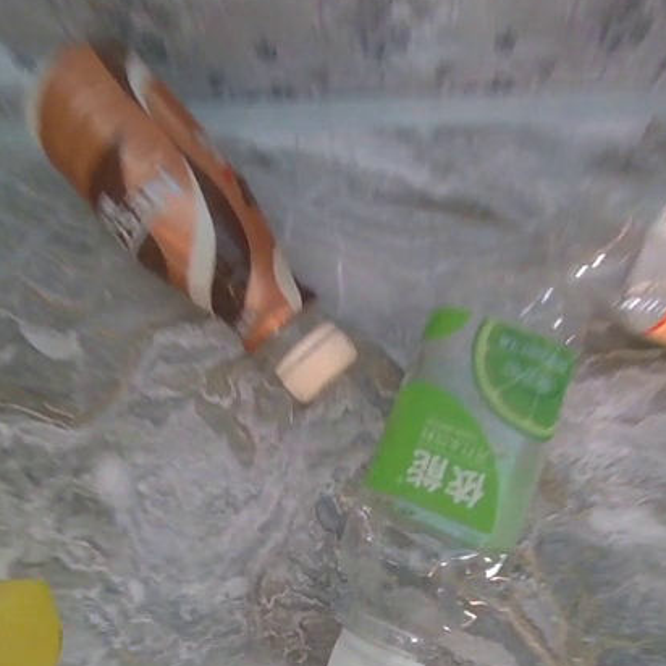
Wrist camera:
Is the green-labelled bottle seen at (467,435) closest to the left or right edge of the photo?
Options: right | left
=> right
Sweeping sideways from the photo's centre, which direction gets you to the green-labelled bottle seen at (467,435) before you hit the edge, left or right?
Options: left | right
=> right
